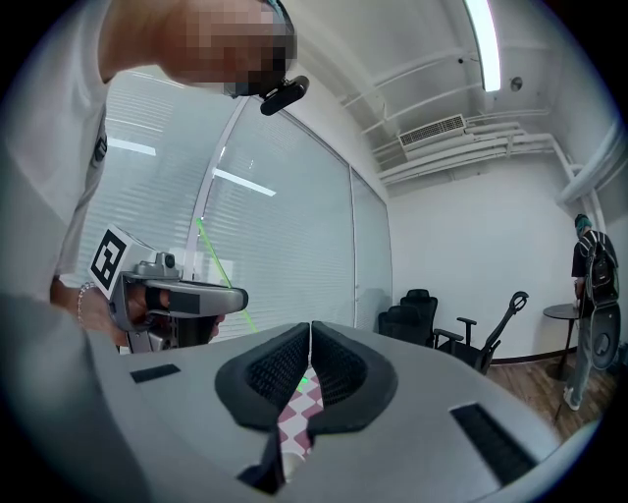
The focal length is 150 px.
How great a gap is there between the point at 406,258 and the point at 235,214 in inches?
85.31

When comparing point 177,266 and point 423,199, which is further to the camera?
point 423,199

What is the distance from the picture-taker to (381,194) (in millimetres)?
1935

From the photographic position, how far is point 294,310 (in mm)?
716

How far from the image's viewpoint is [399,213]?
6.942ft

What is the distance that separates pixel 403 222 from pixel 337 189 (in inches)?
58.79

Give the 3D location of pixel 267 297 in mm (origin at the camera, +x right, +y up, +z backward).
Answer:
(-208, -209, -623)

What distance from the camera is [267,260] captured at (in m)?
0.65

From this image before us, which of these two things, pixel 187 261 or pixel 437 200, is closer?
pixel 187 261

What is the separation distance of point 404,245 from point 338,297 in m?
1.59

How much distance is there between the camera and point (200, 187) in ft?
1.53

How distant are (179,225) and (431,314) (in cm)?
229.5

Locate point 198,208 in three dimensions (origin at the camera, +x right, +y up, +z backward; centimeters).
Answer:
(-42.3, 15.0, -45.3)

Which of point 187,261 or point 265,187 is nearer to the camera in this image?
point 187,261

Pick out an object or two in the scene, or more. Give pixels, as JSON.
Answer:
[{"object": "long fluorescent ceiling light", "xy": [481, 40]}]

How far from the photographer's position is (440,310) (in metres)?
1.50

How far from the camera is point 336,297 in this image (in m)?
0.96

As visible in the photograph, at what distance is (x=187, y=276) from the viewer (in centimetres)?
40.5
